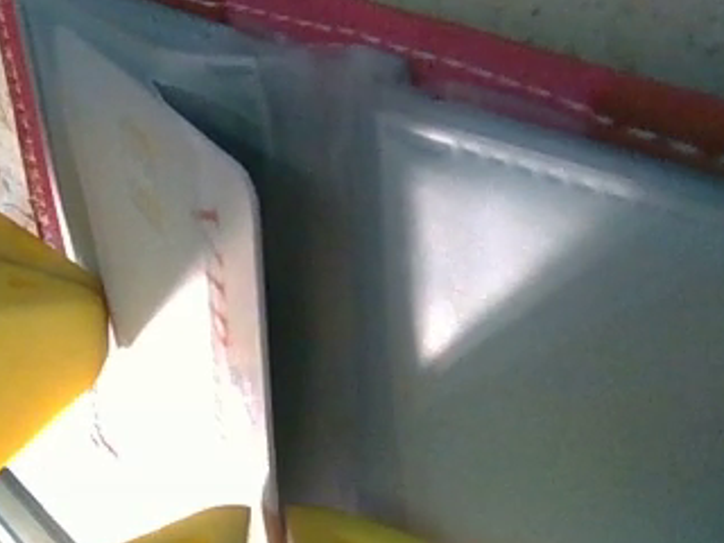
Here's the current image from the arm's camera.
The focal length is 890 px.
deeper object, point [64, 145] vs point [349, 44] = Point [64, 145]
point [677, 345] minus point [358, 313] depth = -2.4 centimetres
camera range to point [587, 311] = 7.2 centimetres
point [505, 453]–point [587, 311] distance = 1.9 centimetres
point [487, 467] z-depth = 8.6 centimetres
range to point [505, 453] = 8.4 centimetres
